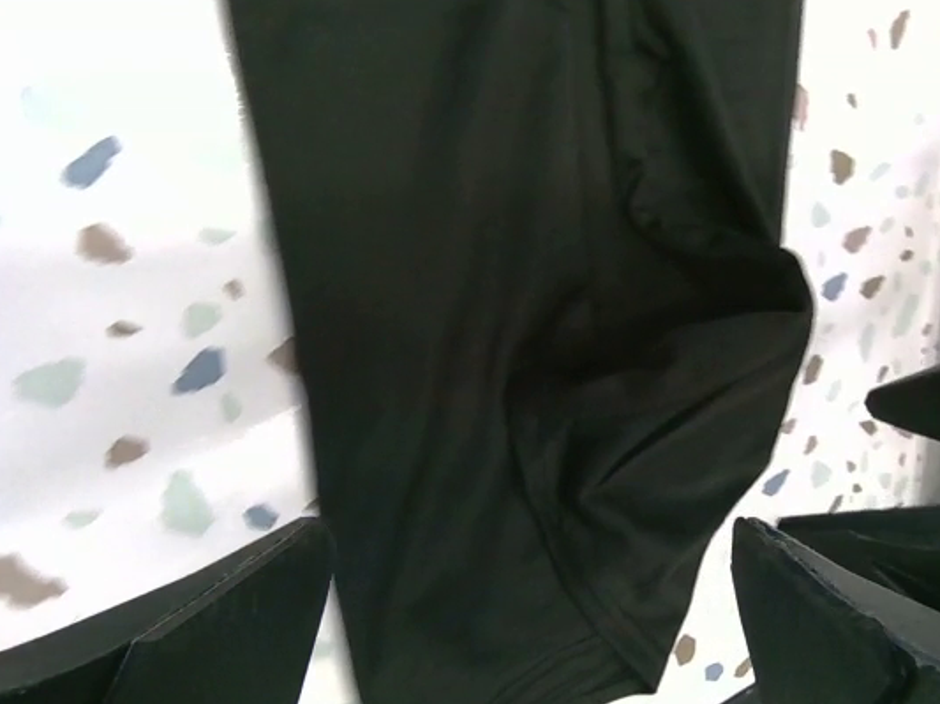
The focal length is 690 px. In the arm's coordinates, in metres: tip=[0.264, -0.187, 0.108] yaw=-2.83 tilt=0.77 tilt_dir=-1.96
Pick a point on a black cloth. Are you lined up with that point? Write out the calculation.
Black cloth: at (549, 304)
Spot straight below the gripper: (384, 423)
Offset right in the picture ≈ 0.063 m
Offset up in the picture ≈ 0.034 m
Picture right, in the arm's axes = (cos(yaw), sin(yaw)) = (cos(-2.83), sin(-2.83)) = (-0.952, -0.307)
Picture up, in the arm's axes = (-sin(yaw), cos(yaw)) = (0.307, -0.952)
Move = offset right * picture right + offset up * picture up = 0.063 * (-0.952, -0.307) + 0.034 * (0.307, -0.952) = (-0.050, -0.052) m
Goal = tip + move = (0.264, -0.187) + (-0.050, -0.052) = (0.214, -0.239) m
Distance to move = sqrt((-0.050)^2 + (-0.052)^2) = 0.072 m
Lined up (within 0.02 m)? 0.072 >= 0.02, so no
